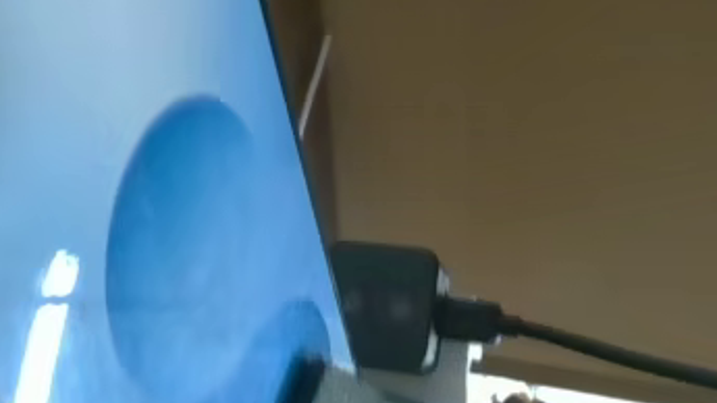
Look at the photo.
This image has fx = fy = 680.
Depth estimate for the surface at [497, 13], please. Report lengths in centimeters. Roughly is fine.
79 centimeters

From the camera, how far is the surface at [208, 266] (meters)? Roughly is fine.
0.10 meters

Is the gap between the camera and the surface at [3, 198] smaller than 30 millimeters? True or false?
false

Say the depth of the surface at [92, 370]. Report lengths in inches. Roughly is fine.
3 inches

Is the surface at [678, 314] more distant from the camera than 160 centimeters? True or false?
false

